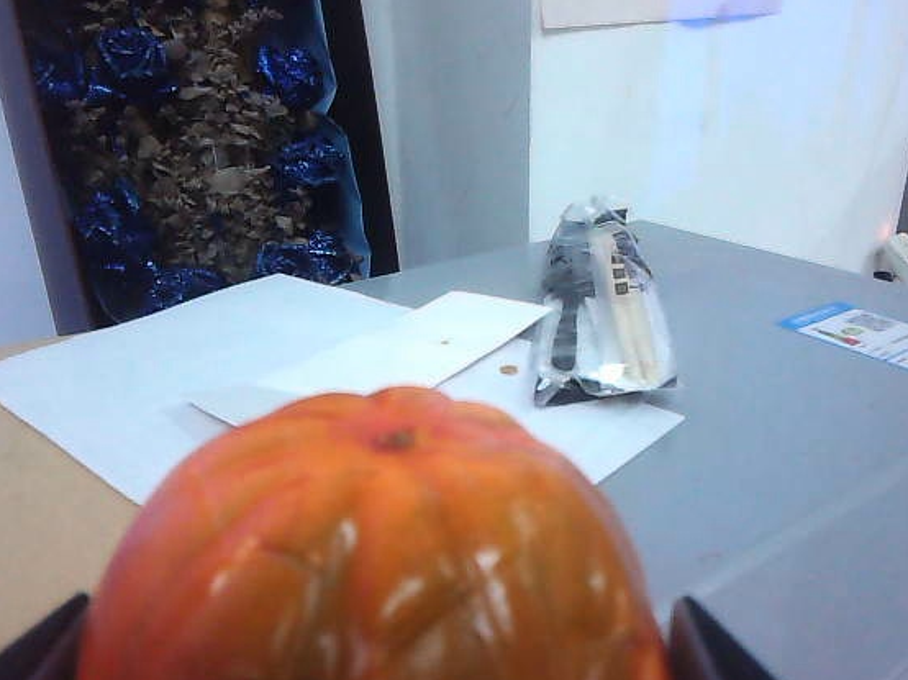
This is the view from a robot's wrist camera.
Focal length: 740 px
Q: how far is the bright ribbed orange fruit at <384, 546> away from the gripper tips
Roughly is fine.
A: Roughly 0.03 meters.
